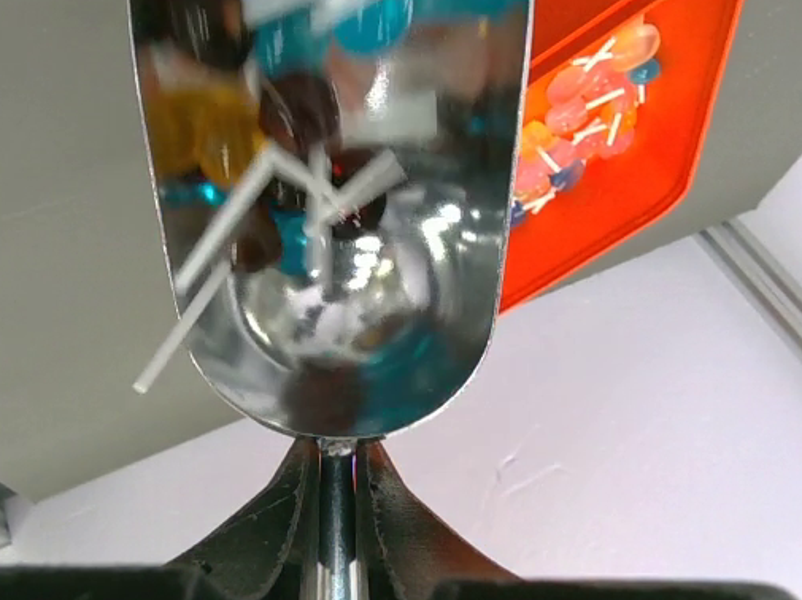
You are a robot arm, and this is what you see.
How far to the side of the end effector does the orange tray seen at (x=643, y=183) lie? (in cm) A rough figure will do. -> Right 18 cm
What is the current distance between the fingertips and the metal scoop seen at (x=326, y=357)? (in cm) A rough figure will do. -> 4 cm
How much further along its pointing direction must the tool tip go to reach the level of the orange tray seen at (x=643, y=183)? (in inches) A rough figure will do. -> 10 in
